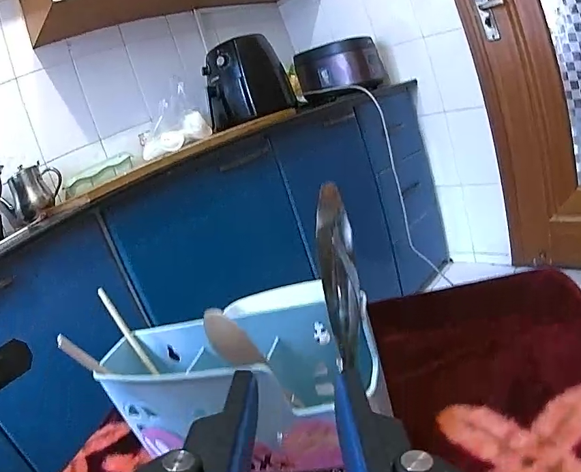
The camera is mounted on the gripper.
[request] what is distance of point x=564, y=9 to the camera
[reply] 97.6 cm
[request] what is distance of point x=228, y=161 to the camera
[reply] 93.9 cm
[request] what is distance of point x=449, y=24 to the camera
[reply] 128.6 cm
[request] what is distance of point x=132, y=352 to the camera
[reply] 30.6 cm
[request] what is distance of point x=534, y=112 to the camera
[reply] 119.8 cm
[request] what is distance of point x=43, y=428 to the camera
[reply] 63.2 cm
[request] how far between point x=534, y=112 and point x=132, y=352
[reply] 140.0 cm
